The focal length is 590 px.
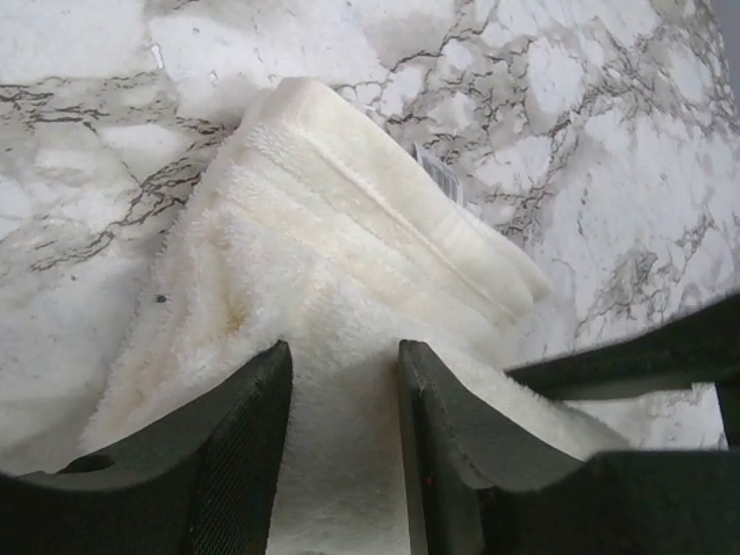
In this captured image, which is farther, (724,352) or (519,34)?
(519,34)

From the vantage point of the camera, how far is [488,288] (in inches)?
7.78

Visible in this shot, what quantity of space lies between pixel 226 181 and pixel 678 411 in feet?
1.215

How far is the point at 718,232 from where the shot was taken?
20.11 inches

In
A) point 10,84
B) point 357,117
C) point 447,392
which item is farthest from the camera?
point 357,117

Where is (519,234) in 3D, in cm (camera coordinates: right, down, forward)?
(7.2, -2.1, 28.6)

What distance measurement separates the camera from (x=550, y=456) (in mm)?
76

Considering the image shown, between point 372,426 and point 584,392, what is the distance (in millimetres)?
62

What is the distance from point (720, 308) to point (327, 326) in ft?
0.324

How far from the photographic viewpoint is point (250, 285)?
0.145 m

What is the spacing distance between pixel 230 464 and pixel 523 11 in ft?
0.994

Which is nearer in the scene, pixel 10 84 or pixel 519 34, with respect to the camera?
pixel 10 84

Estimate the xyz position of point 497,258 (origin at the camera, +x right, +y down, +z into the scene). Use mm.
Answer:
(43, -6, 198)

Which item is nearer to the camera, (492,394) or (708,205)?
(492,394)

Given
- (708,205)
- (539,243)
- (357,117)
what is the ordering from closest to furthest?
1. (357,117)
2. (539,243)
3. (708,205)

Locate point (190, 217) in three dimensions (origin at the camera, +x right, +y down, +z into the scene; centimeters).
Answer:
(-4.6, -1.5, 15.2)

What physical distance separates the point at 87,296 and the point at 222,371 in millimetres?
42

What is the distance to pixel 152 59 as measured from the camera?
0.541 feet

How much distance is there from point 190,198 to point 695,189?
0.455 metres

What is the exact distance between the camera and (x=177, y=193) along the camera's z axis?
0.166 meters

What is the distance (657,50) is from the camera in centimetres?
45.6

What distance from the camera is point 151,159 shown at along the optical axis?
6.36 inches

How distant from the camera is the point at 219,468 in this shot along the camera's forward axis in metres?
0.081
